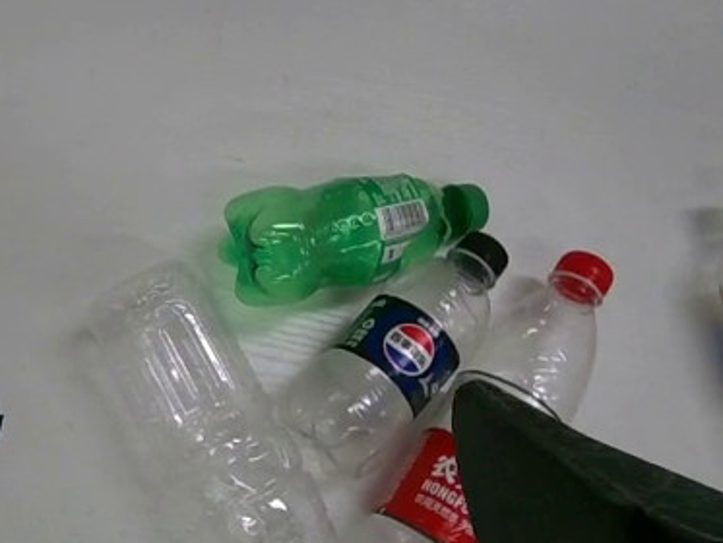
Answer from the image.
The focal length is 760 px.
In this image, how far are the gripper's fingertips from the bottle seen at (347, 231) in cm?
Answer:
24.7 cm
